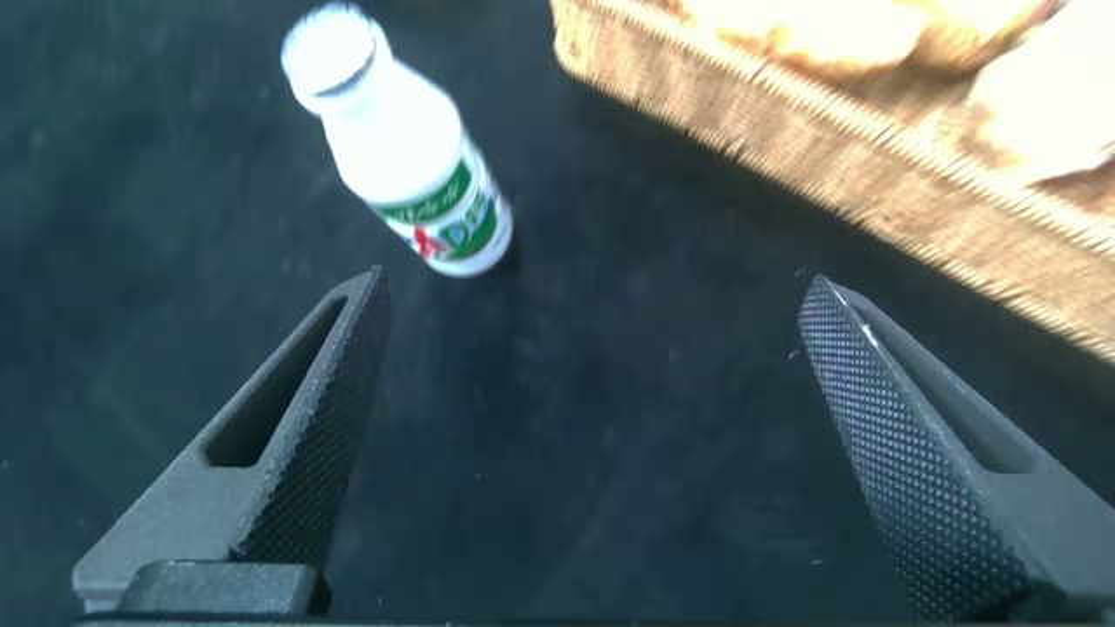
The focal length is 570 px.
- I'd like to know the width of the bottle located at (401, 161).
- 5.3 cm.
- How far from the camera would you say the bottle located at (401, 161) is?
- 20.8 cm.
